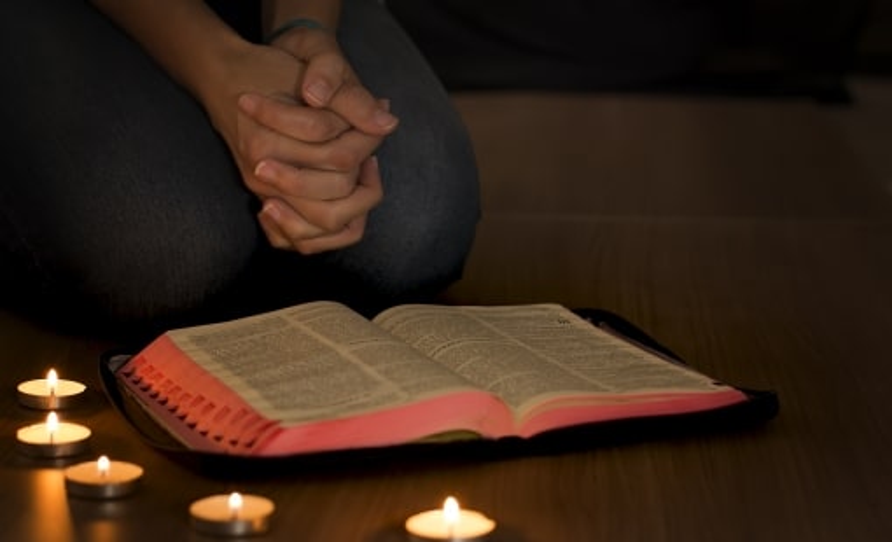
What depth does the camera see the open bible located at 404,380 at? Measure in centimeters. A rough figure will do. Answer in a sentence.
Seen from the camera, the open bible located at 404,380 lies at a depth of 118 cm.

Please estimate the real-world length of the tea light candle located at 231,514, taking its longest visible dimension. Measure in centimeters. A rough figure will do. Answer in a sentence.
The maximum extent of the tea light candle located at 231,514 is roughly 4 cm.

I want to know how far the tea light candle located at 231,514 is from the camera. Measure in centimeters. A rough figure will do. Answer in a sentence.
The camera sees the tea light candle located at 231,514 at a depth of 109 cm.

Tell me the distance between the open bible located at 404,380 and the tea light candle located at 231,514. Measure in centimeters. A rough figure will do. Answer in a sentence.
As the crow flies, the open bible located at 404,380 to the tea light candle located at 231,514 is 13 cm.

